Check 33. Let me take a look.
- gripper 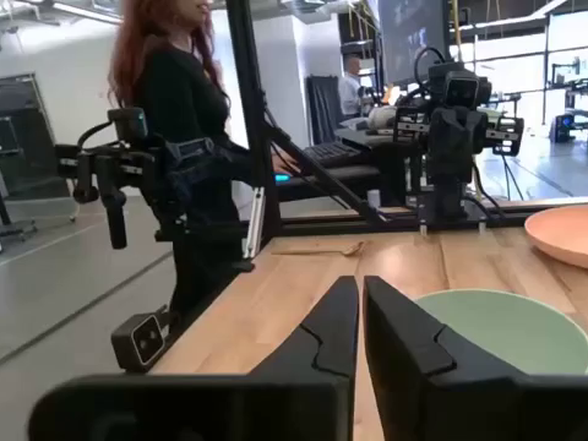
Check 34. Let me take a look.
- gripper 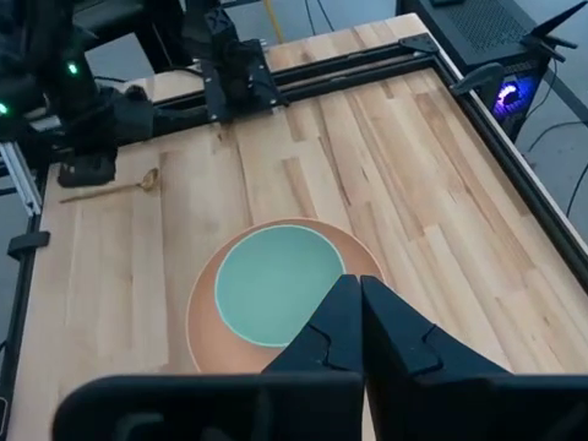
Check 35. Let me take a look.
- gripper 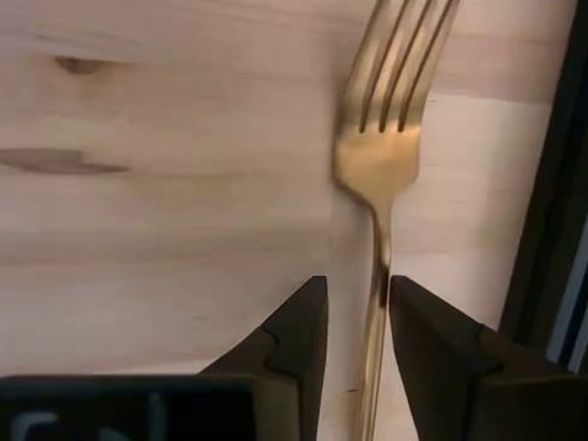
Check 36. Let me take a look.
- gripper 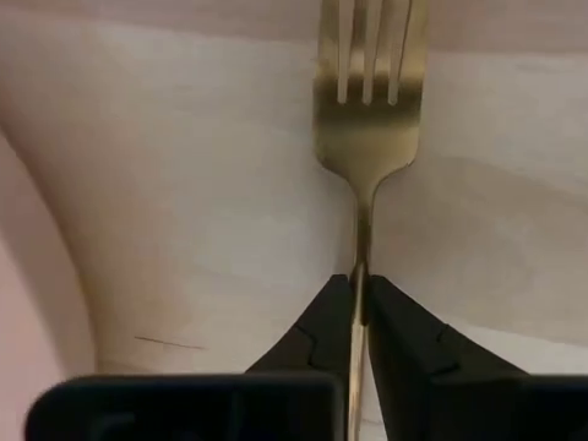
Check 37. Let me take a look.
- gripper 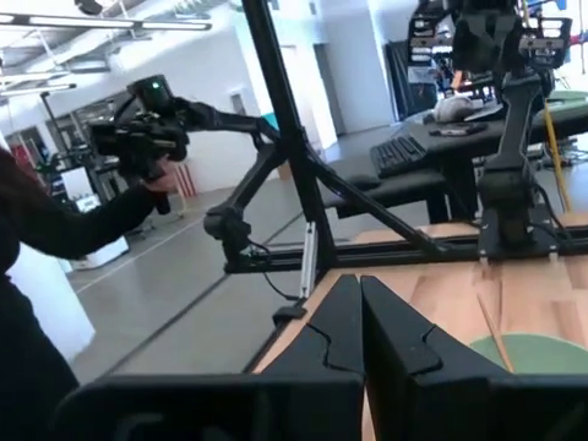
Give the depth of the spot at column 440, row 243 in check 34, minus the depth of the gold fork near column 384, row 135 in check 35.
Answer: 43.5 centimetres
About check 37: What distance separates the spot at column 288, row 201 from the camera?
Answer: 507.6 centimetres
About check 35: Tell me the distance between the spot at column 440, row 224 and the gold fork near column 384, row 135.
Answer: 4.3 centimetres
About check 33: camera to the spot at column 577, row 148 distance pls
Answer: 542.3 centimetres
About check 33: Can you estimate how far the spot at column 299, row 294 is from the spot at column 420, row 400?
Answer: 51.7 centimetres
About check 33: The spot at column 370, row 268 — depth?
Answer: 61.7 centimetres
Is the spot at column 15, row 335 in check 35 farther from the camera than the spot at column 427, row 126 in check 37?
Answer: no
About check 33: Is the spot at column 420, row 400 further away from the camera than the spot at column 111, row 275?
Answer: no
